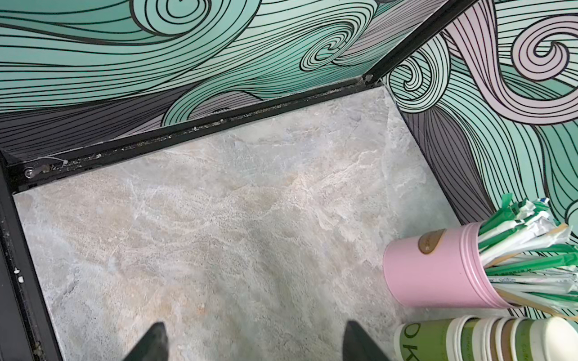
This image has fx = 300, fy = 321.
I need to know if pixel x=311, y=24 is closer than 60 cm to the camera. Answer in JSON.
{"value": true}
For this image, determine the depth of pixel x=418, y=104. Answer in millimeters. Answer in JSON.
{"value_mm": 727}
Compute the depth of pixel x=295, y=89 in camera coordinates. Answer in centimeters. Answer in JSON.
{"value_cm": 61}
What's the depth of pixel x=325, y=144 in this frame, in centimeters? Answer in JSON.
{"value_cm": 56}
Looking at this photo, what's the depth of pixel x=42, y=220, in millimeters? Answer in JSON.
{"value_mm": 306}
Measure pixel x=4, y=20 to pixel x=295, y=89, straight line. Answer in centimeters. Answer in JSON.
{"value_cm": 47}
